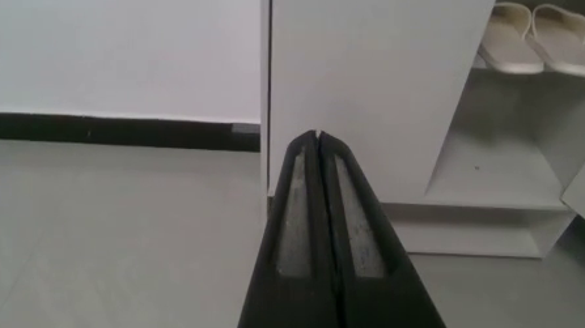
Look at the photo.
Looking at point (81, 256) and point (169, 170), the camera sits closer to point (81, 256).
The camera sees point (488, 158) at a depth of 695 mm.
Measured from the camera, point (452, 286) is 678 mm away.
Comparing how far point (135, 288) and point (41, 136) are from the camera, the nearer is point (135, 288).
Relative to the camera, point (402, 8) sits at a depth of 429 mm.
Straight-line distance, point (169, 170) to point (135, 288): 241 mm.
The distance separating point (488, 158) and point (41, 136) is roughly 820 mm.
